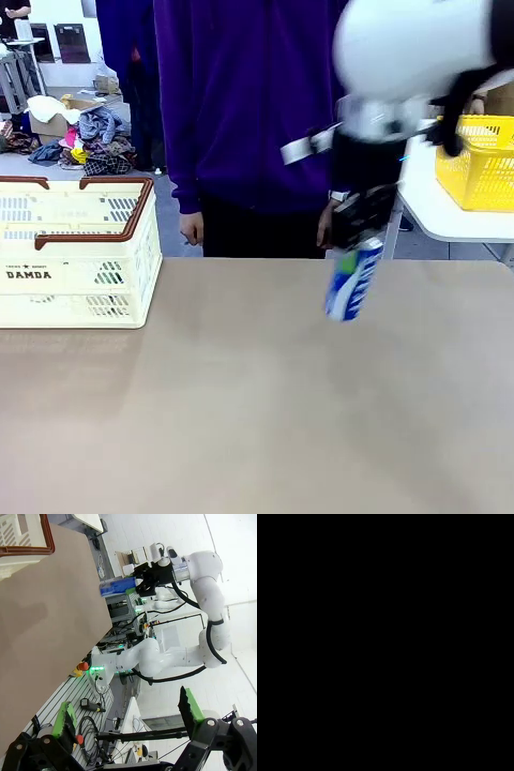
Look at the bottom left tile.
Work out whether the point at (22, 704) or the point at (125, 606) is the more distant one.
Looks like the point at (125, 606).
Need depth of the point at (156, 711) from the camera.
Somewhere near 3.56 metres.
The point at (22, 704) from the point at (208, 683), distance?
Estimated: 3.84 metres.
